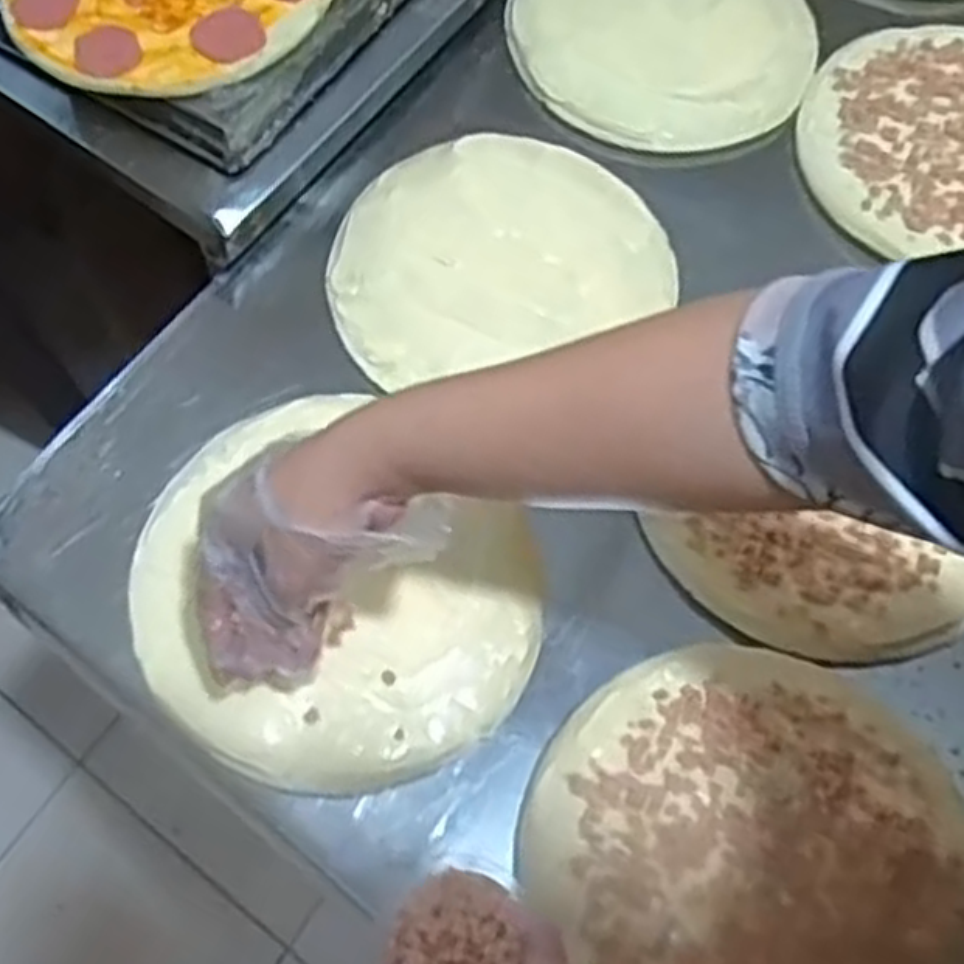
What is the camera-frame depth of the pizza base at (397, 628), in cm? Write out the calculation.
Edges: (127, 594), (543, 597)
Actual size parallel to the image plane ≈ 21.2 cm
Size in pixels = √((543 − 127)² + (597 − 594)²) = 416 px
Focal length ≈ 1080 px
Depth = focal length × actual size ÷ size in pixels = 1080 × 21.2 ÷ 416 = 55.0 cm
